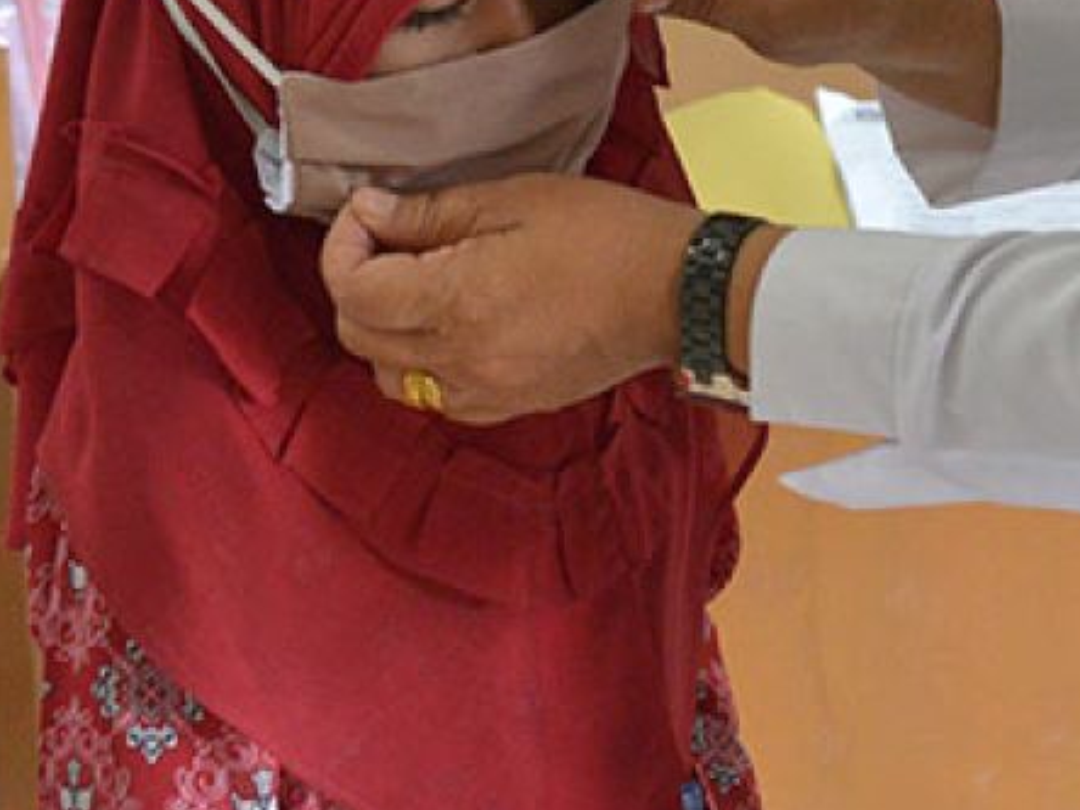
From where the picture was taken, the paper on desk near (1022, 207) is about 2.16 m away.
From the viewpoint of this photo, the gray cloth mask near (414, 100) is 1.62 m away.
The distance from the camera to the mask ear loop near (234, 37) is 1.65 m.
